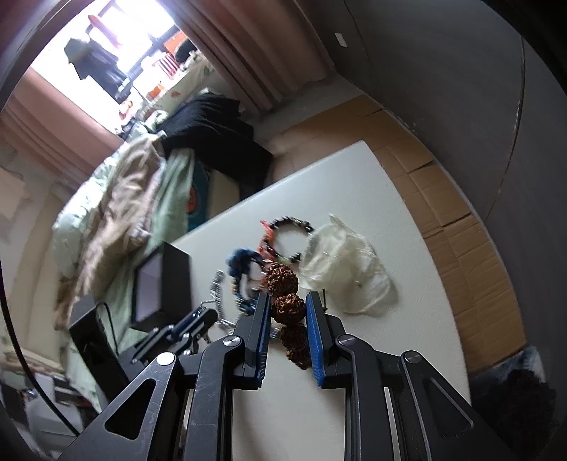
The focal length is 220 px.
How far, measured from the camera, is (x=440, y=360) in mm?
123

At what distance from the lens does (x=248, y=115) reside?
137.8 cm

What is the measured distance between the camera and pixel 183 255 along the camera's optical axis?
329 millimetres

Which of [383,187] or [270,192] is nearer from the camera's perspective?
[383,187]

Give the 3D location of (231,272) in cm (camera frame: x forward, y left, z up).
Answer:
(24.2, 6.3, -3.2)

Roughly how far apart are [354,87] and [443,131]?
33.89 inches

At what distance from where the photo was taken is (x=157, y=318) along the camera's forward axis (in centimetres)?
25.2

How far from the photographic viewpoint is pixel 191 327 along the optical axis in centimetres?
20.0

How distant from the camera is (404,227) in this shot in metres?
0.186

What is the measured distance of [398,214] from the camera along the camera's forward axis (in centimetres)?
19.4

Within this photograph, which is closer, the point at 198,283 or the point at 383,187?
the point at 383,187

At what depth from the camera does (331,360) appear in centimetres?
7.0

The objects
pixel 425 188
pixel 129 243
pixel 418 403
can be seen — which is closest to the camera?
pixel 418 403

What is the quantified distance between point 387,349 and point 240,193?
0.941 meters

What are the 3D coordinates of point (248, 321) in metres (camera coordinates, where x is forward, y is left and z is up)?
(0.093, 0.017, -0.035)

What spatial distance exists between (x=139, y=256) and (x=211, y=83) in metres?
1.367

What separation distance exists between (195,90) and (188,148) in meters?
0.969
